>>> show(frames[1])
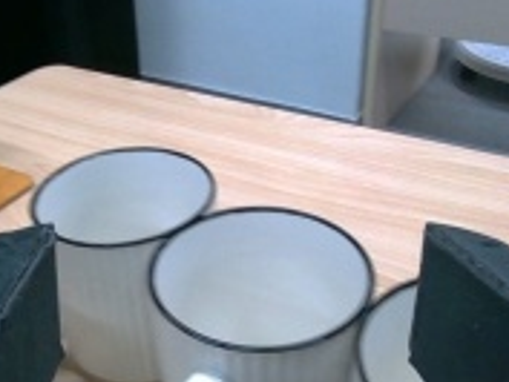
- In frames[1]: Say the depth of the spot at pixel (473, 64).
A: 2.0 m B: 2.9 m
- A
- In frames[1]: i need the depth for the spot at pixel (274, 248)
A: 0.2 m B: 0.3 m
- B
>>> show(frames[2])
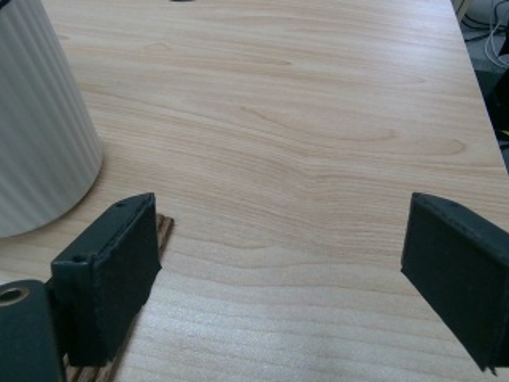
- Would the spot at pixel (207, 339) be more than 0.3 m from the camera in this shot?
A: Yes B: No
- B
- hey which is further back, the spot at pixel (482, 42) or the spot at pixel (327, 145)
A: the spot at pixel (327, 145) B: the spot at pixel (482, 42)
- B
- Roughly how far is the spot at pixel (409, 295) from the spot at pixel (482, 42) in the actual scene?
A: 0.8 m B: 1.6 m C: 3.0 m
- B
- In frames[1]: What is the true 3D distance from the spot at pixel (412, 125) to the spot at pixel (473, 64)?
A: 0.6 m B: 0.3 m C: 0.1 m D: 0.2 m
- B
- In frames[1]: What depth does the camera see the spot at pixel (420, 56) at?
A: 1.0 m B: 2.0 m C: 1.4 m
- B
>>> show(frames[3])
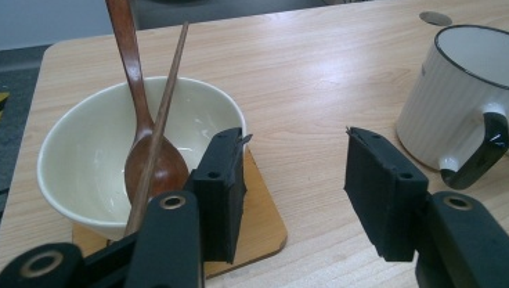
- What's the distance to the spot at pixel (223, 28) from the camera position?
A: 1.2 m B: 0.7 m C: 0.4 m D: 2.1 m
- C
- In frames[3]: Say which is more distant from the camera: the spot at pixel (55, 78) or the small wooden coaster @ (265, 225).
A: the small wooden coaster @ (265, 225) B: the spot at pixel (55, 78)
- B
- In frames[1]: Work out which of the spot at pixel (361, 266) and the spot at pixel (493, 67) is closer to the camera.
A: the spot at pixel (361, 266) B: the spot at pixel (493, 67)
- A
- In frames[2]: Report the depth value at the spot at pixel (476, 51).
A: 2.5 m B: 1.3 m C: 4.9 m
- B
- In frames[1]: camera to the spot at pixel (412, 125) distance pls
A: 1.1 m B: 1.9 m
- B
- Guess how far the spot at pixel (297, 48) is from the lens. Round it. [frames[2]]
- 0.3 m.
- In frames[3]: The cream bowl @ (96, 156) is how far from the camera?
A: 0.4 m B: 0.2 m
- B
